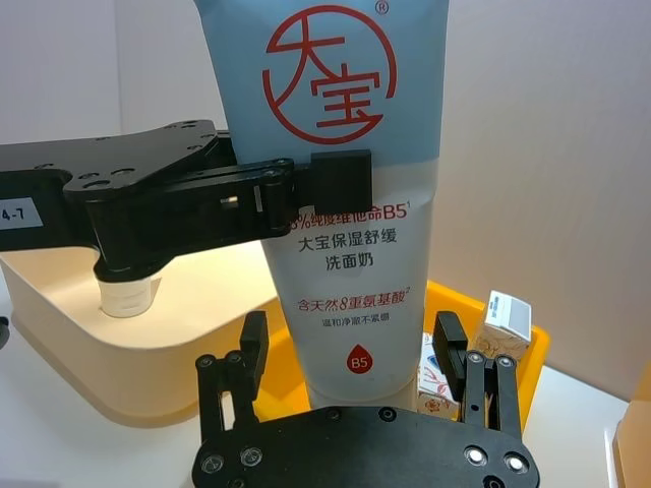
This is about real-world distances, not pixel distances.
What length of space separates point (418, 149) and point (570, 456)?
1.119 ft

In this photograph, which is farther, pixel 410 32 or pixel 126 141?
pixel 126 141

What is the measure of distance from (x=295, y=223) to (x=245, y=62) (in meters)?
0.049

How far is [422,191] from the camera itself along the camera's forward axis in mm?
133

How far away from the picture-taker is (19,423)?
0.932ft

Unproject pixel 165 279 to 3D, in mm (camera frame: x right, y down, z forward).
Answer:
(-198, 43, 487)

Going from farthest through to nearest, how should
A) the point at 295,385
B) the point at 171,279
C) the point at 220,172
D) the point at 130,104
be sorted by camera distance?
the point at 130,104 → the point at 171,279 → the point at 295,385 → the point at 220,172

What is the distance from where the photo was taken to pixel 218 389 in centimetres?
13.7

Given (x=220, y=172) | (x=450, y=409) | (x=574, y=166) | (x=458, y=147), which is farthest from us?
(x=458, y=147)

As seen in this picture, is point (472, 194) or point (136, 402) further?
point (472, 194)

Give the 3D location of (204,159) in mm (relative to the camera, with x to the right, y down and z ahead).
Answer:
(-37, -26, 120)

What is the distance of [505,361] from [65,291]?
0.451m

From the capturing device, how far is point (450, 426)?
0.115m

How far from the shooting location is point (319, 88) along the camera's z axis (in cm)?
11.2

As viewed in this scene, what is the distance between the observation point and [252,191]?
0.104 m

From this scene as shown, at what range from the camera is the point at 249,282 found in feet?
1.667

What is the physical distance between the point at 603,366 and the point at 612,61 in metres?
0.294

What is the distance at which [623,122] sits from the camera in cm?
34.6

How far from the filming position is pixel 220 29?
10.9 centimetres

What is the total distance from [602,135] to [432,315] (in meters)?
0.229

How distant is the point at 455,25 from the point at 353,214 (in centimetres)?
36.7

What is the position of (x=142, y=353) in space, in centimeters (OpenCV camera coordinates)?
(-12.2, 7.2, 26.3)

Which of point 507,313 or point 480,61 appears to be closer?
point 507,313
